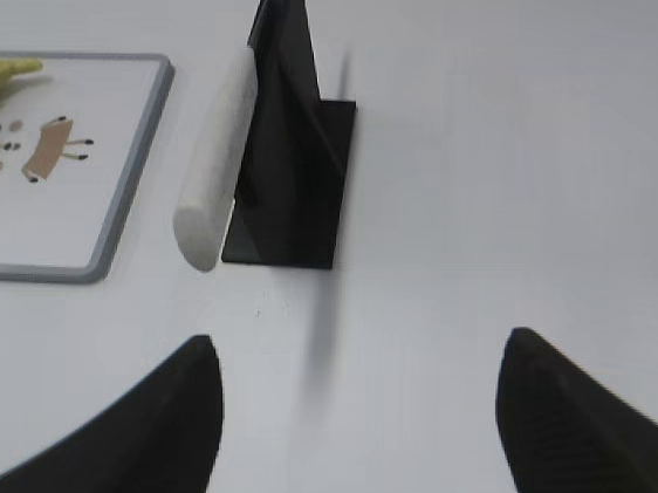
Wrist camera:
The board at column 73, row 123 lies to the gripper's left.
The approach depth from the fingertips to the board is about 38 cm.
